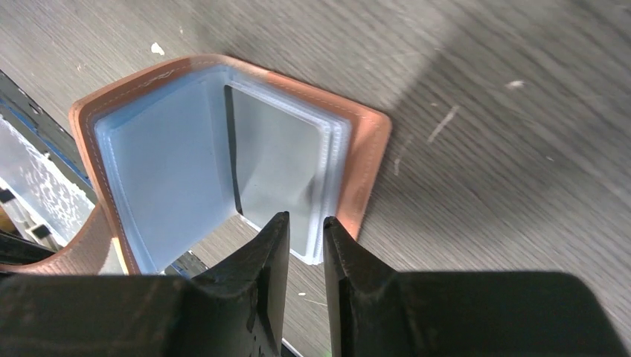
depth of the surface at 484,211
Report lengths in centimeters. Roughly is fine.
The depth is 12 centimetres.
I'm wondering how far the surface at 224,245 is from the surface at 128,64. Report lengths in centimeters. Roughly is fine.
It comes to 15 centimetres.
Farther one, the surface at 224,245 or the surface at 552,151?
The surface at 224,245 sits farther back.
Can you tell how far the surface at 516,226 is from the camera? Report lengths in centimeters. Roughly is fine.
12 centimetres.
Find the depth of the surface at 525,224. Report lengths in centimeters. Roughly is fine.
12 centimetres or so.
